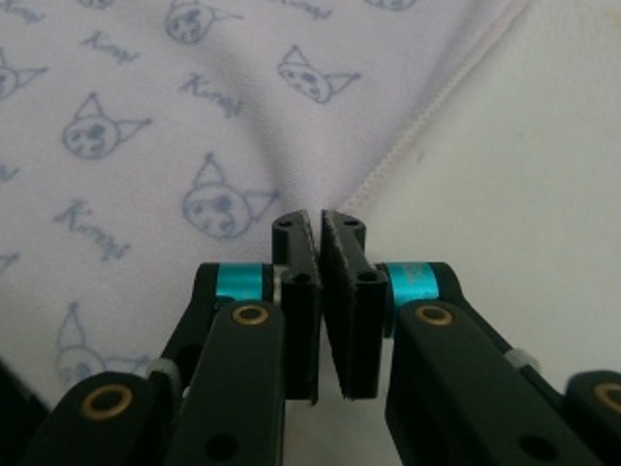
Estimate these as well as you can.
<question>how far away is the spot at pixel (x=326, y=301) from the camera in this shot
A) 6 cm
B) 9 cm</question>
<answer>B) 9 cm</answer>
<question>Measure the straight-line distance from the spot at pixel (x=148, y=158) to the spot at pixel (x=305, y=140).
A) 3 cm
B) 5 cm</question>
<answer>B) 5 cm</answer>
<question>Find the distance between the spot at pixel (x=429, y=342) and the camera.
A) 6 cm
B) 13 cm</question>
<answer>A) 6 cm</answer>
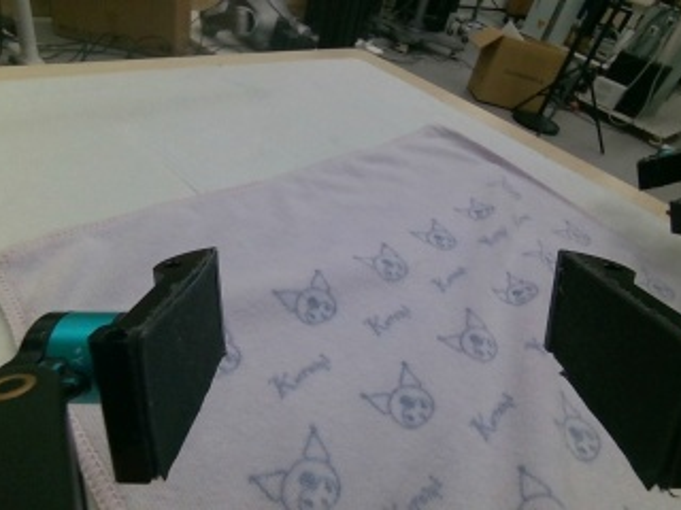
<question>how far away is the spot at pixel (x=326, y=256) from the camera in this shot
A) 25 cm
B) 12 cm</question>
<answer>A) 25 cm</answer>
<question>Measure the straight-line distance from the spot at pixel (x=111, y=194) to the spot at pixel (x=599, y=434).
A) 18 cm
B) 39 cm
C) 12 cm
D) 26 cm</question>
<answer>D) 26 cm</answer>
<question>Find the distance between the spot at pixel (x=496, y=192) and the camera.
A) 36 cm
B) 62 cm
C) 107 cm
D) 21 cm</question>
<answer>A) 36 cm</answer>
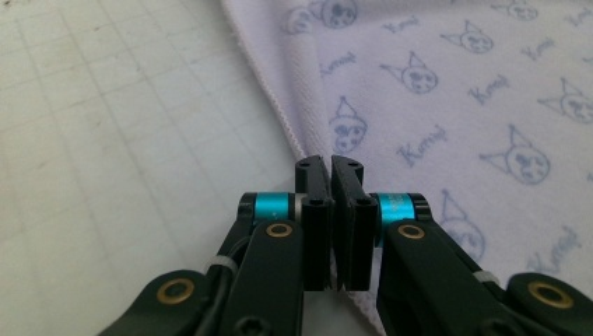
<question>how far away is the spot at pixel (x=526, y=65) from the camera in this shot
A) 17 cm
B) 10 cm</question>
<answer>A) 17 cm</answer>
<question>Measure the straight-line distance from the spot at pixel (x=123, y=42) to the spot at pixel (x=526, y=65).
A) 10 cm
B) 96 cm
C) 46 cm
D) 22 cm</question>
<answer>D) 22 cm</answer>
<question>Find the distance between the spot at pixel (x=519, y=205) and the camera.
A) 22 cm
B) 91 cm
C) 11 cm
D) 45 cm</question>
<answer>C) 11 cm</answer>
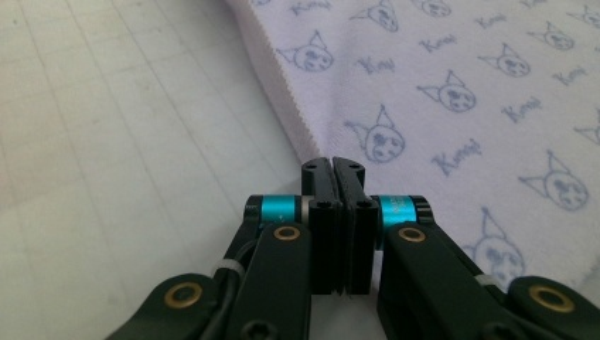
<question>how far away is the spot at pixel (x=218, y=71) from the camera in this shot
A) 10 cm
B) 15 cm
C) 21 cm</question>
<answer>B) 15 cm</answer>
<question>Measure the straight-line distance from the spot at pixel (x=535, y=179) to the spot at pixel (x=439, y=264).
A) 5 cm
B) 16 cm
C) 9 cm</question>
<answer>C) 9 cm</answer>
<question>Find the distance between the spot at pixel (x=439, y=264) and the camera.
A) 6 cm
B) 11 cm
C) 3 cm
D) 21 cm</question>
<answer>A) 6 cm</answer>
